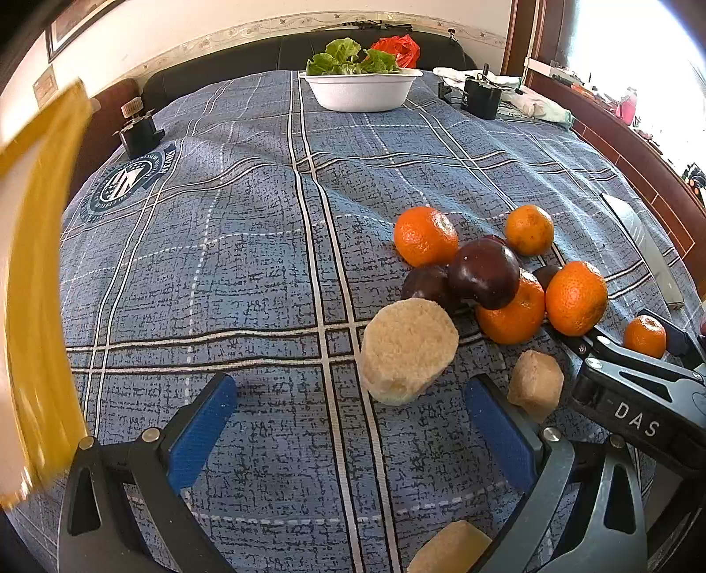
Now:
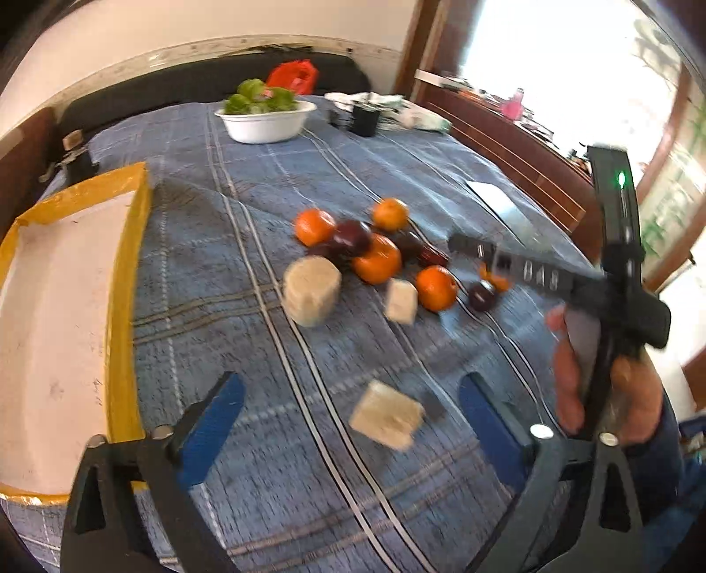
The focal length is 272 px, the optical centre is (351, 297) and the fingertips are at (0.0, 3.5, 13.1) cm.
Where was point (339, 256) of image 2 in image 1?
[462, 302]
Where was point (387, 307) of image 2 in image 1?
[514, 388]
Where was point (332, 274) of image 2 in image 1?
[447, 341]
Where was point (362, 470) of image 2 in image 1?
out of view
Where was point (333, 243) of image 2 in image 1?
[456, 278]
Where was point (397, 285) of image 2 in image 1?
[539, 364]
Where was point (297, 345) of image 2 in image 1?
[364, 436]
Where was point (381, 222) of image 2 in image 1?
[516, 240]
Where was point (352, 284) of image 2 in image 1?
[466, 336]
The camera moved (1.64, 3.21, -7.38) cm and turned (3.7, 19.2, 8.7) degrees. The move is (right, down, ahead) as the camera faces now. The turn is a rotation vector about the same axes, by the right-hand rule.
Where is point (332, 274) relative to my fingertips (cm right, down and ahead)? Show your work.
In image 1: (447, 341)
Lens distortion: small
Corrected for the turn = (447, 341) rotated by (-3.7, -19.2, -8.7) degrees = (359, 348)
Disparity in y = 348 - 274 = 74 px
Pixels from centre = 348 - 297 = 51 px
Depth = (focal length × move down - pixels from centre × move ahead) / disparity = (272 × 3.21 - 51 × (-7.38)) / 74 = (873.12 - (-376.38)) / 74 = 1249.5 / 74 = 16.9 cm
Right of the camera = (x - centre x) × depth / focal length = (332 - 351) × 16.9 / 272 = -1.2 cm
Down from the camera = (y - centre y) × depth / focal length = (274 - 297) × 16.9 / 272 = -1.4 cm
Offset = (right, down, depth) - fingertips = (-1.2, -1.4, 16.9) - (0.0, 3.5, 13.1) = (-1.2, -4.9, 3.8) cm
Would the fingertips close on that exact spot? no
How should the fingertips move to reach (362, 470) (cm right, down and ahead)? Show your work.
In image 1: out of view, so can't triangulate
Estimated depth ≈ 12.4 cm
Right of the camera ≈ 0.6 cm
Down from the camera ≈ 9.3 cm
Offset = (right, down, depth) - fingertips = (0.6, 9.3, 12.4) - (0.0, 3.5, 13.1) = (0.6, 5.8, -0.7) cm
Would the fingertips close on that exact spot? no
